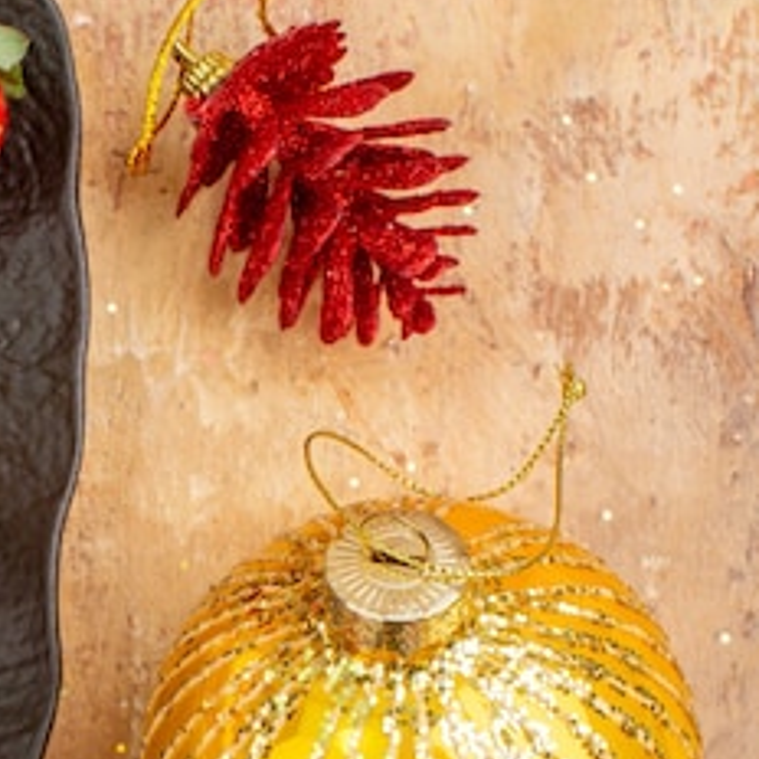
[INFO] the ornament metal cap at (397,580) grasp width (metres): 0.020
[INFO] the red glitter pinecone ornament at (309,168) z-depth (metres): 0.547
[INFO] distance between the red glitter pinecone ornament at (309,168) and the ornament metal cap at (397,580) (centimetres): 8.5
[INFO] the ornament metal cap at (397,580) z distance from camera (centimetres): 49.1
